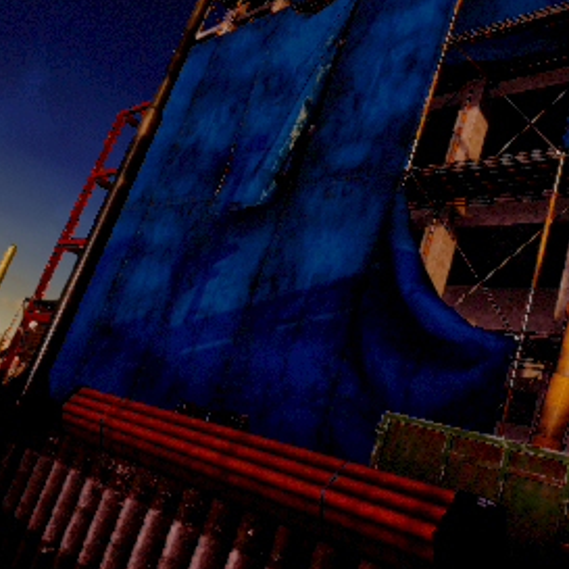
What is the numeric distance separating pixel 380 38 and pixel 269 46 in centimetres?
545

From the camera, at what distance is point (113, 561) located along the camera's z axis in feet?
25.0

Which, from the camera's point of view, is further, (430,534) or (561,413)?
(561,413)

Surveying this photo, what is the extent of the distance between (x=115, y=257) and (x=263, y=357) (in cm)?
1060

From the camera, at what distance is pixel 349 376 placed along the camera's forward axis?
1456 centimetres

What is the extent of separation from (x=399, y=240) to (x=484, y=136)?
5.45 meters

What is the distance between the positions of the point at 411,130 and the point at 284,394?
7233 millimetres

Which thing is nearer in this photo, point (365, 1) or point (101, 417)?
point (101, 417)

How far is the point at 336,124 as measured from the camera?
18874 mm

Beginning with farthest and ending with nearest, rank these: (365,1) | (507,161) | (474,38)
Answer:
(365,1)
(474,38)
(507,161)

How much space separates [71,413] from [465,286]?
554 inches

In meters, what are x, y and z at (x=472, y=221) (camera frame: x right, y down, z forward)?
(4.78, -1.59, 16.59)

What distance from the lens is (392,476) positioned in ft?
19.0

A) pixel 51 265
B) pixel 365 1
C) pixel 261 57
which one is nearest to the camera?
pixel 365 1

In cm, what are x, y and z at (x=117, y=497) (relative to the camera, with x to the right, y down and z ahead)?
(-196, 252, 814)

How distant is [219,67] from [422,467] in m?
20.7

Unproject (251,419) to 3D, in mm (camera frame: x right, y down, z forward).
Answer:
(-754, 3240, 16207)

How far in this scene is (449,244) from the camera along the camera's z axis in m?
16.9

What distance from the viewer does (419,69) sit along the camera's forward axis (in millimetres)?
17235

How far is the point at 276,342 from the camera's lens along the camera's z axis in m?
16.7

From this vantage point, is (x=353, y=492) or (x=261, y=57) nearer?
(x=353, y=492)

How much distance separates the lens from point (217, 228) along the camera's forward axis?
69.0 feet

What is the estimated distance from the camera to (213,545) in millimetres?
6634
